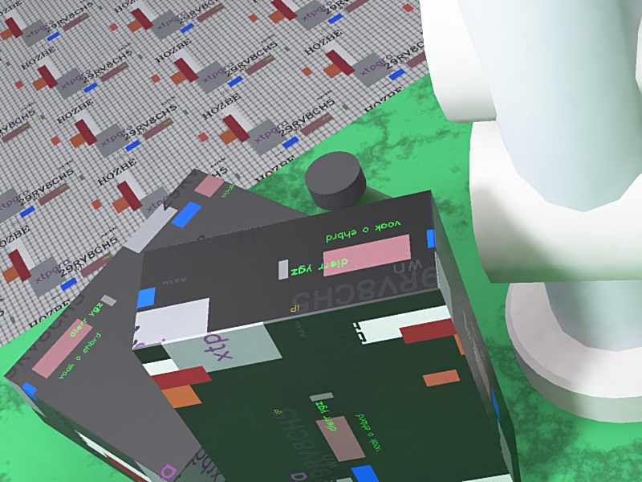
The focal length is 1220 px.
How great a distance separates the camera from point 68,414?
76.7cm

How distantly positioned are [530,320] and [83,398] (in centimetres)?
28.3

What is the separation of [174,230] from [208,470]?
186 millimetres

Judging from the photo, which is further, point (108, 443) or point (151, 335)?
point (108, 443)

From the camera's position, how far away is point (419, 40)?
2.316 metres

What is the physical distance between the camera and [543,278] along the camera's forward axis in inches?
25.70

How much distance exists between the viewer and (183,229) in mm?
843

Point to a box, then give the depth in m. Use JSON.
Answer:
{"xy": [327, 350], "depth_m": 0.573}

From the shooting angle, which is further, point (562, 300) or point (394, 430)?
point (562, 300)

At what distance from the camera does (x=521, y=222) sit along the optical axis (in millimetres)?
624

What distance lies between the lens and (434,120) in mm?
924

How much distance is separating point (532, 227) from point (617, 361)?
0.414 feet

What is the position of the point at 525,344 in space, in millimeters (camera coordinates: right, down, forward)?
(122, 61, 729)

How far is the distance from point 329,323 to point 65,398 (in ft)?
0.927

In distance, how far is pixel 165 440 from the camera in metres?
0.732

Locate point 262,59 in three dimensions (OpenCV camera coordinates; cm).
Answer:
(-11.5, -35.8, 242.1)

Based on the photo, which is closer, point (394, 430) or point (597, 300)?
point (394, 430)

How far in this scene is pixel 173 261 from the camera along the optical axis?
1.965ft
